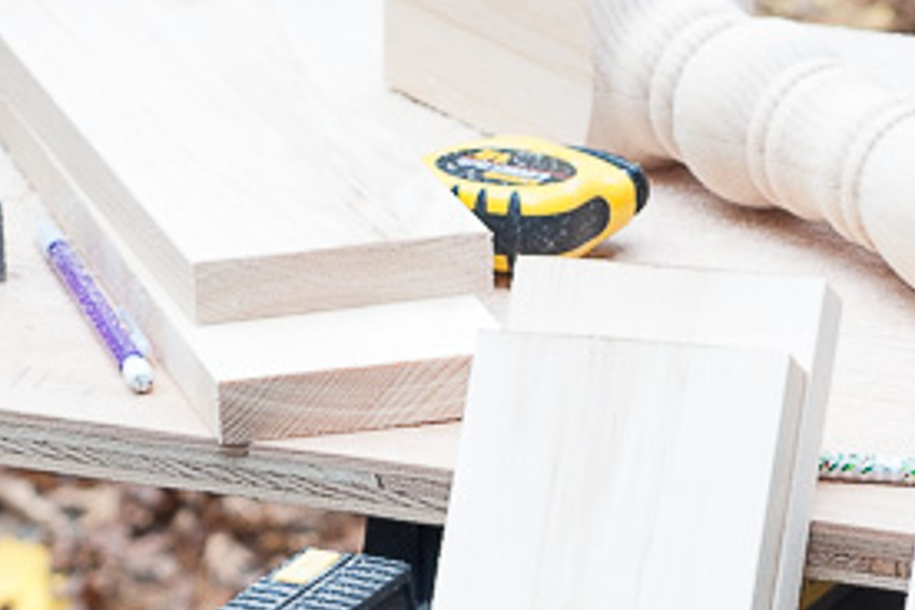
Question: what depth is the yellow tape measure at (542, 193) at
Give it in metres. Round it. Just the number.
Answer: 1.46

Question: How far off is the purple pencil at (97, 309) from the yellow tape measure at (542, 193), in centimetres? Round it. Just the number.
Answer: 16

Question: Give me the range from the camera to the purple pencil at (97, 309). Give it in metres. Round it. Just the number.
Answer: 1.42

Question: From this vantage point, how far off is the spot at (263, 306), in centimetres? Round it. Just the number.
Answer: 138

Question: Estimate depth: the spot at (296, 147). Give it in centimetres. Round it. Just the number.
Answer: 146

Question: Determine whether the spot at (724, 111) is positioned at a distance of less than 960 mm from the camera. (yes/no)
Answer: No.

